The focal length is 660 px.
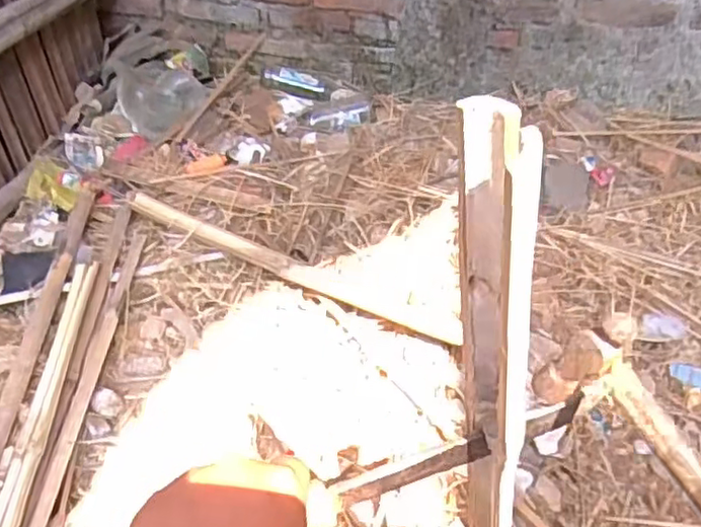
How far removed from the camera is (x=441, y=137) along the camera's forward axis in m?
1.522

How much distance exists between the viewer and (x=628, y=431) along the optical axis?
0.969 metres

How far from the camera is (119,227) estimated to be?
1287mm

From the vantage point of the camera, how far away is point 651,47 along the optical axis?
159.9cm

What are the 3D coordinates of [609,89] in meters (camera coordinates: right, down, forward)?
(0.648, -0.435, 1.651)

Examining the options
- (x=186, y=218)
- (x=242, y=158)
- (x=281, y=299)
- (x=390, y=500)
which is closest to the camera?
(x=390, y=500)

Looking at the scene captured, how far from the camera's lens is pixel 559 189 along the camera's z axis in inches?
52.22

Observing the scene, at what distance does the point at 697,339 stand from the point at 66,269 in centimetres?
109.7

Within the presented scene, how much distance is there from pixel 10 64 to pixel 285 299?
33.60 inches

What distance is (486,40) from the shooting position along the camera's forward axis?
161.5 centimetres

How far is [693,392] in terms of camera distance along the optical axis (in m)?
1.020

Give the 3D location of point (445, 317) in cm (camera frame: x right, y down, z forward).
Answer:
(15.7, 9.0, 109.0)

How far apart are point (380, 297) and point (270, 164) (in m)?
0.486

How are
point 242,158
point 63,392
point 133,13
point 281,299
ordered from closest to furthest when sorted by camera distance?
point 63,392 → point 281,299 → point 242,158 → point 133,13

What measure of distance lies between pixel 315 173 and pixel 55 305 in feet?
1.892

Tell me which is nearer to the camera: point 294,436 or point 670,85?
point 294,436

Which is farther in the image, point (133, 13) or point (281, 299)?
point (133, 13)

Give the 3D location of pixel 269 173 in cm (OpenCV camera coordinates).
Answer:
(-17.4, -19.3, 142.3)

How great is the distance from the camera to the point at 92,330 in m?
1.079

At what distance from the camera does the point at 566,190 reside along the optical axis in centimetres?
132.7

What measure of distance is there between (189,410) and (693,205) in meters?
1.043

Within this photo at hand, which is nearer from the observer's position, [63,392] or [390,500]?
[390,500]

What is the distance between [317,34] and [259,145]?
384mm
